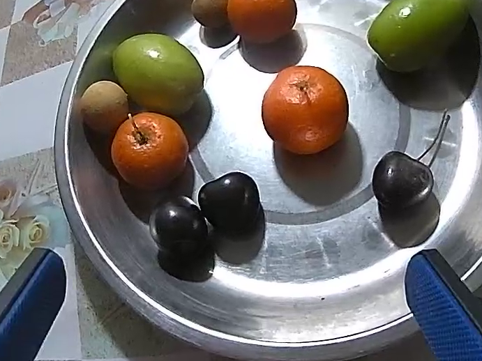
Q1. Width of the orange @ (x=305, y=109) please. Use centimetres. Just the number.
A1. 3.8

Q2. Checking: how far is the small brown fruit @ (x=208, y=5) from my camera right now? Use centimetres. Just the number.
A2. 23.8

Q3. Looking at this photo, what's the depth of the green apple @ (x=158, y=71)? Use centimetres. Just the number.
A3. 20.6

